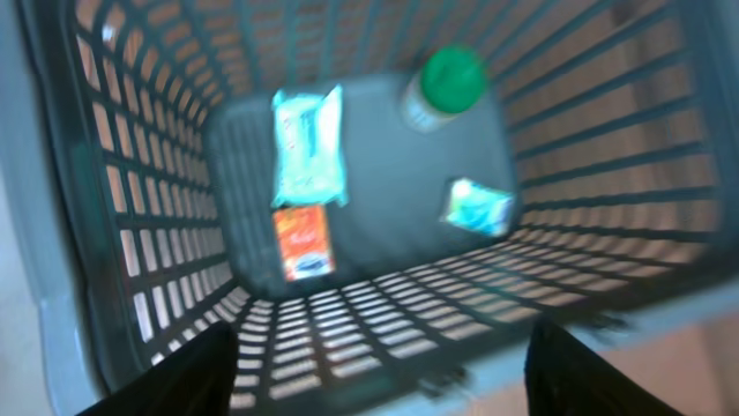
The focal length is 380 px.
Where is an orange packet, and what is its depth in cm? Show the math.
Location: (301, 225)
Endpoints: (297, 209), (309, 276)
Size in the image = √((309 - 297)² + (276 - 209)²) = 68 px
True size ≈ 7.2 cm
Depth = focal length · true size / size in the image = 380 · 7.2 / 68 = 40.2 cm
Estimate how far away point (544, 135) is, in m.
0.411
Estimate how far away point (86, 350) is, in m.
0.165
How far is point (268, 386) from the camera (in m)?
0.221
